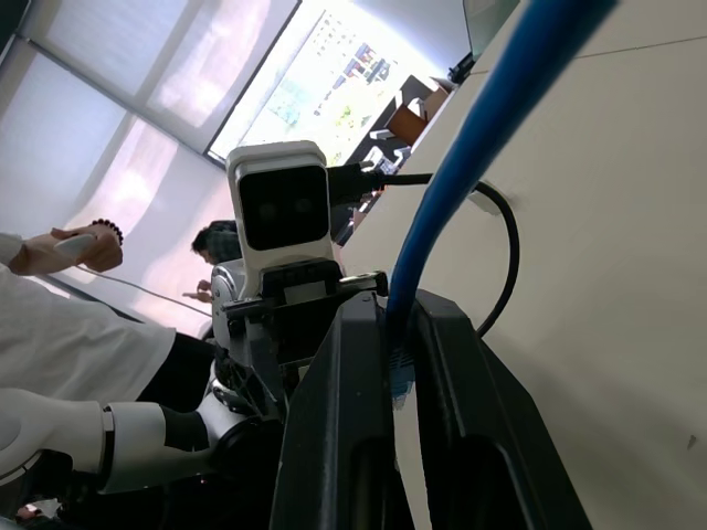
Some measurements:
Query: Which would the camera see as farther away: the spot at pixel 513,57 or the spot at pixel 22,443? Answer in a sentence.
Result: Depth comparison of the spot at pixel 513,57 and the spot at pixel 22,443: the farther is the spot at pixel 22,443.
Query: Which is nearer to us in this shot, the spot at pixel 19,476 or the spot at pixel 379,366? Answer in a sentence.
Result: Of the spot at pixel 19,476 and the spot at pixel 379,366, the camera is closer to the spot at pixel 379,366.
Query: Estimate the distance between the camera and the spot at pixel 246,189. Answer in cm. Answer in a sentence.
Result: The spot at pixel 246,189 appears at a camera distance of 19.0 cm.
Query: How far does the camera sit from the spot at pixel 90,332? Answer in cm. Answer in a sentence.
Result: The camera is separated from the spot at pixel 90,332 by 93.6 cm.
Query: please estimate depth for the spot at pixel 240,383
Answer in cm. Answer in a sentence.
Result: The z-distance from the camera to the spot at pixel 240,383 is 32.1 cm.
Query: In three-dimensional space, how far apart are the spot at pixel 513,57 and the spot at pixel 240,383? Answer in cm. Answer in a sentence.
Result: The estimated distance from the spot at pixel 240,383 to the spot at pixel 513,57 is 31.2 cm.
